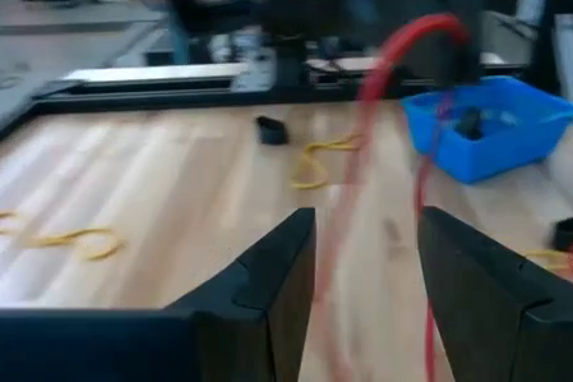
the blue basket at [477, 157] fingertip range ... 30.9 cm.
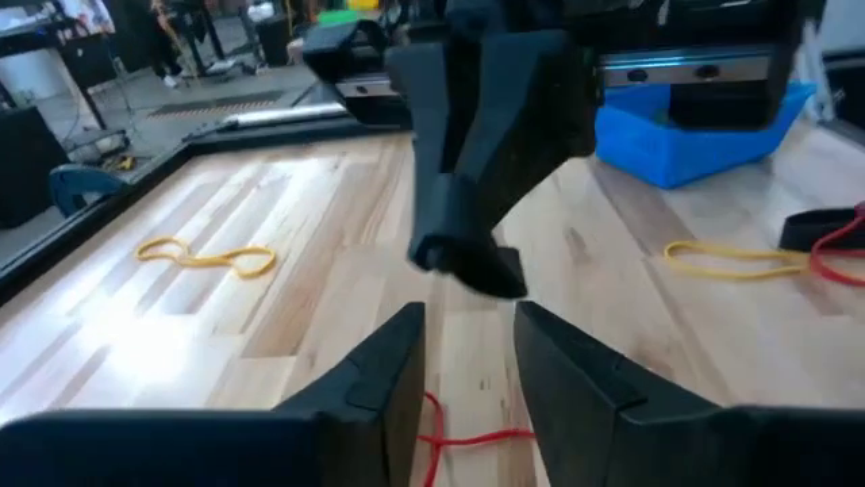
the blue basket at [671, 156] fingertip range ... 30.1 cm.
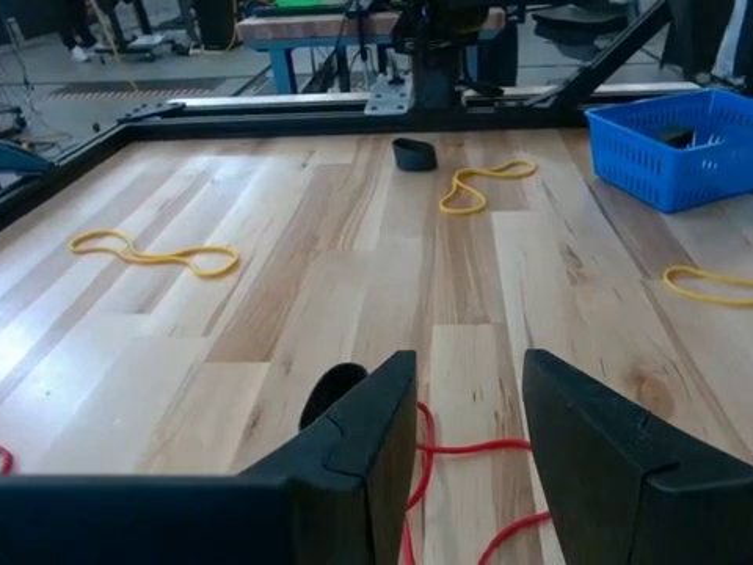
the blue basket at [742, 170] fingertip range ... 38.7 cm.
